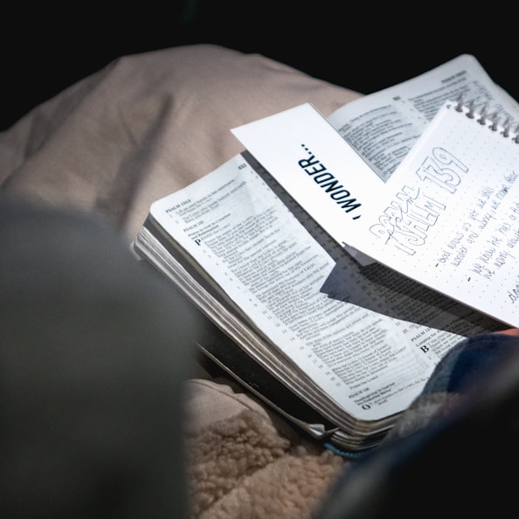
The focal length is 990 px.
The distance between the lens and the book page seen at (294, 294) is 22.9 in.
From the lens, the spiral notebook seen at (488, 213) is about 24.8 in away.
The z-distance from the camera to the open book seen at (320, 258) is 23.7 in.
Seen from the camera, the spot at (111, 176) lies at a depth of 26.0 in.
